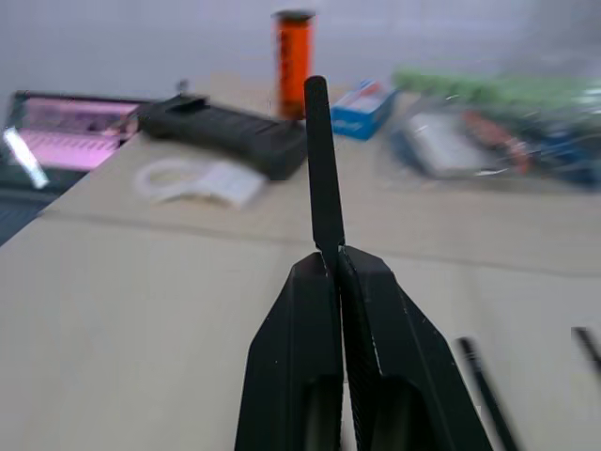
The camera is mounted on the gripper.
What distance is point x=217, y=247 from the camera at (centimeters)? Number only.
28
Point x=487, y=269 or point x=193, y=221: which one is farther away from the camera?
point x=193, y=221
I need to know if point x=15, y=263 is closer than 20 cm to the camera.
Nope.
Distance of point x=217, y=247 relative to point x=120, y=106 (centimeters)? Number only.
68
